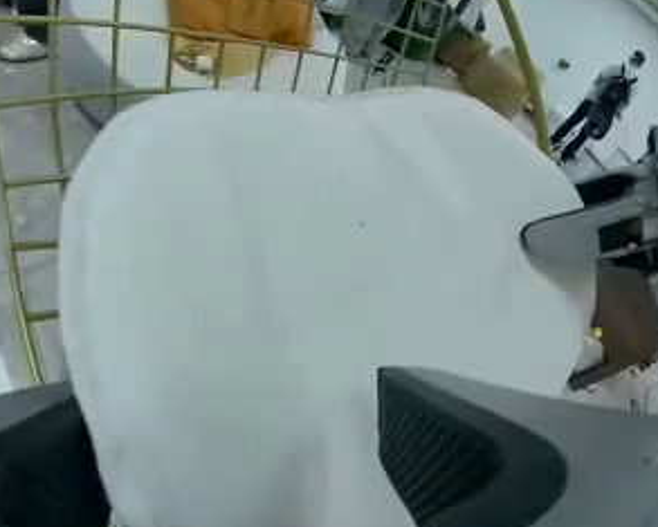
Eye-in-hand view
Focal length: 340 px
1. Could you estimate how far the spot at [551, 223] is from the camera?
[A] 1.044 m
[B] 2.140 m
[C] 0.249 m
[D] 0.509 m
C
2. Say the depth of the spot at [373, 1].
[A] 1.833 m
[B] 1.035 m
A
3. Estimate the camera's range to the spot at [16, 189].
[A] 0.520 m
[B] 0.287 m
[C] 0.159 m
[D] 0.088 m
A
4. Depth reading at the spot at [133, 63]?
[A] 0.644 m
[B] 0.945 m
A
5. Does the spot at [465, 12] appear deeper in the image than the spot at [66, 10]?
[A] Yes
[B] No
A
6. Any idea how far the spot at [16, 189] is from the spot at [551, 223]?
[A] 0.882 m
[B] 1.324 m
A
